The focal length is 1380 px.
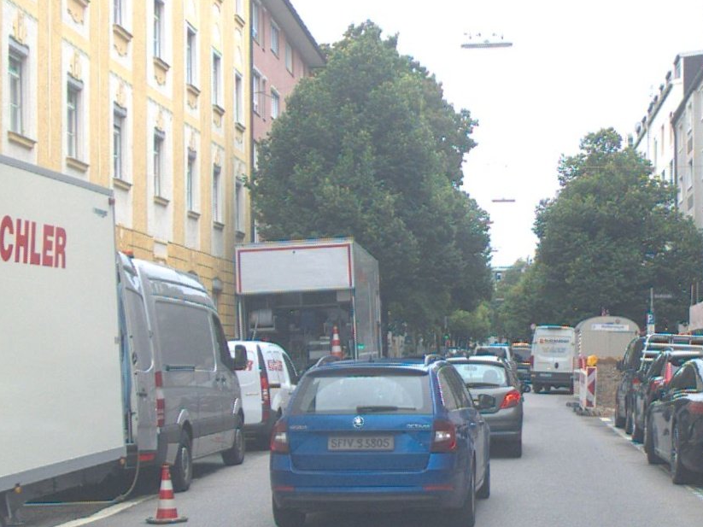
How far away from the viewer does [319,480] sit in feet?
35.8

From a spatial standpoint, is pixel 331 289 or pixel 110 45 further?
pixel 110 45

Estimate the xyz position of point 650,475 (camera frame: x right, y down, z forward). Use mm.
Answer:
(3825, 2579, 17340)

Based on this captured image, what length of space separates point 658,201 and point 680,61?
1693 centimetres

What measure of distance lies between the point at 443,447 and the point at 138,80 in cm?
2885

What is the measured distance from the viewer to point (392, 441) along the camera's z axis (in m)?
10.9

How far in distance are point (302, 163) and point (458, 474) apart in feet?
123

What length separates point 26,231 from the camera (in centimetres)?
1047

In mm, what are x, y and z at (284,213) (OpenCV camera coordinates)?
(-2280, -1623, 47422)

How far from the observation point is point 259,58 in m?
56.2

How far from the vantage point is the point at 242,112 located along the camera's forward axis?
5273 centimetres

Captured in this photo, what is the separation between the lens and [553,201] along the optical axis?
65.0 m

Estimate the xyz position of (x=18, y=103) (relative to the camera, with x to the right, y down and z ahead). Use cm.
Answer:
(-711, -324, 3039)

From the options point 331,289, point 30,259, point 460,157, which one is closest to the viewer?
point 30,259

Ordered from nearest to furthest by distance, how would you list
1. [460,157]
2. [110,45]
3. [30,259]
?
[30,259]
[110,45]
[460,157]

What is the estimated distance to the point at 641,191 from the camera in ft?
205

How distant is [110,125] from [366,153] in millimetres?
12682

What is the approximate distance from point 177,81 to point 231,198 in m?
8.25

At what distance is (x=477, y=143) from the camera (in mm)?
78948

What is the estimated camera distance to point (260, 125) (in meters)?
56.1

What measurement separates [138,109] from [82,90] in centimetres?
466

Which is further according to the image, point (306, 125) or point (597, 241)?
point (597, 241)
